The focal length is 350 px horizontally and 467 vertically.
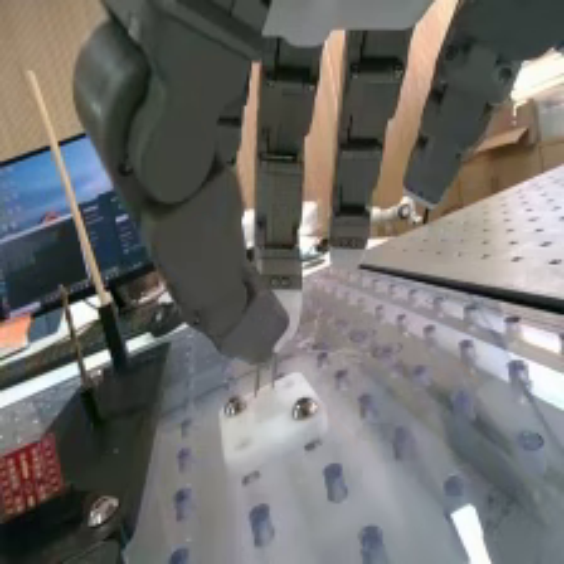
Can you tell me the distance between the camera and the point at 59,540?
0.11 m

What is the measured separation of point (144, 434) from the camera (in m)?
0.16

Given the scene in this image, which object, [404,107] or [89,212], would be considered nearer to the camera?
[89,212]

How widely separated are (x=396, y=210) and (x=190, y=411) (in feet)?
8.76

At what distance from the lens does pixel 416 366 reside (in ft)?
0.48

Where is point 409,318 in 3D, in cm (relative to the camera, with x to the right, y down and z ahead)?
(6.8, 1.6, 19.1)

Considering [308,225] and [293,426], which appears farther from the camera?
[308,225]

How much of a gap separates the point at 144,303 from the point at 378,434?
983mm

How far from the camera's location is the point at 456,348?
14.8 centimetres

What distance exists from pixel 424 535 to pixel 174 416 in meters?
0.13

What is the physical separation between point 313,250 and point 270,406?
79.5 centimetres

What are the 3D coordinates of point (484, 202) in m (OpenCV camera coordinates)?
(0.233, -0.069, 0.401)

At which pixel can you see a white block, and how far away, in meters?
(270, 421), 0.132 meters

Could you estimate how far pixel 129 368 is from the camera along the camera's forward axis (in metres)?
0.26

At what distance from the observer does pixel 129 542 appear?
0.11 meters

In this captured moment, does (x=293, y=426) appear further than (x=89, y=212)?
No

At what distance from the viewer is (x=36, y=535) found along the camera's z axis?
117mm

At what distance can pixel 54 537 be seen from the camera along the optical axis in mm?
113
